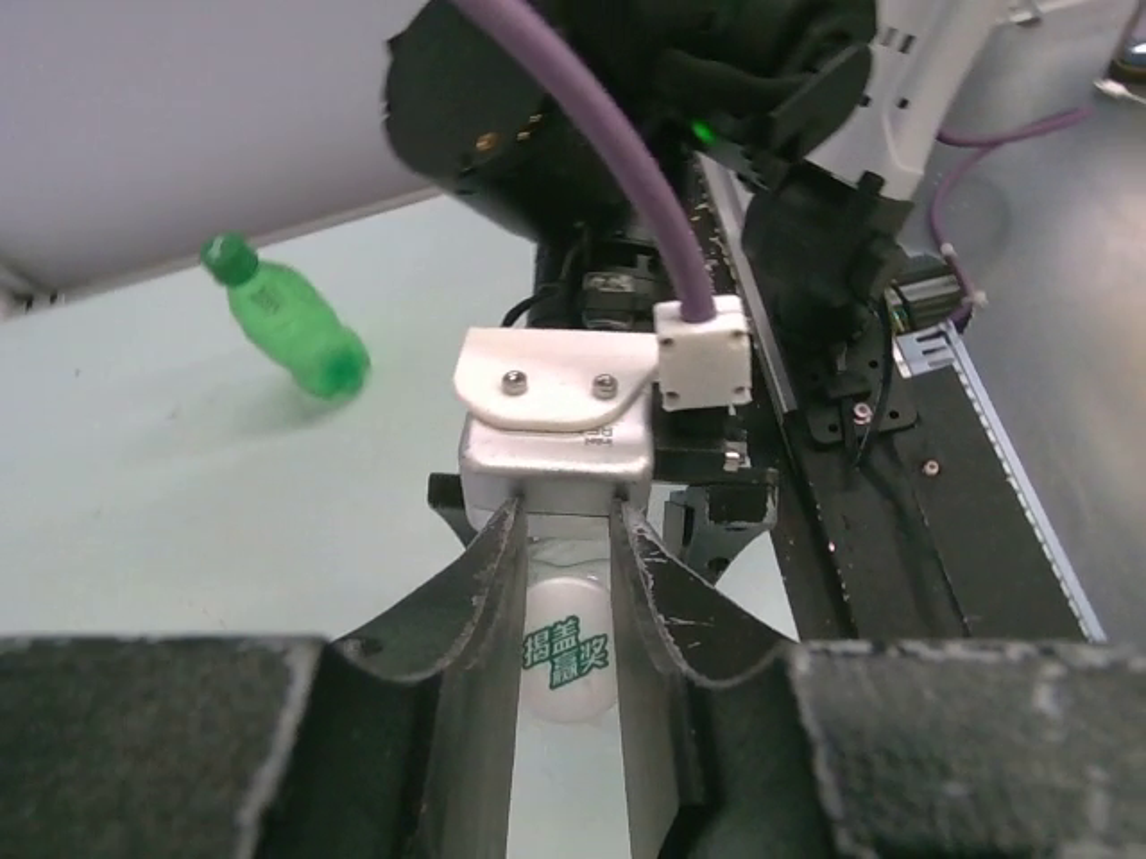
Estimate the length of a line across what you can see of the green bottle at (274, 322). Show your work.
Real size: about 6.0 cm
Edges: (254, 344), (312, 285)
Size in the image = sqrt((312 - 254)^2 + (344 - 285)^2) = 83 px
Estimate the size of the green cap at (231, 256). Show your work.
Real size: about 3.1 cm
Edges: (211, 274), (248, 243)
Size in the image = sqrt((248 - 211)^2 + (274 - 243)^2) = 48 px
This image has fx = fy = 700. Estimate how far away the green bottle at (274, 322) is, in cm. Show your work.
Distance = focal length * real size / size in the image = 700 * 6.0 / 83 = 50.6 cm
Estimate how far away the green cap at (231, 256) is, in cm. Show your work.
Distance = focal length * real size / size in the image = 700 * 3.1 / 48 = 45.2 cm
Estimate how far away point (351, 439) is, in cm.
55.5
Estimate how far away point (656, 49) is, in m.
0.206
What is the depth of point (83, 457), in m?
0.609
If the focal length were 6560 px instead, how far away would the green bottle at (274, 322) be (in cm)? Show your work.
Distance = focal length * real size / size in the image = 6560 * 6.0 / 83 = 474.2 cm
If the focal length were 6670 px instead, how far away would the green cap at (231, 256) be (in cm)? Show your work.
Distance = focal length * real size / size in the image = 6670 * 3.1 / 48 = 430.8 cm
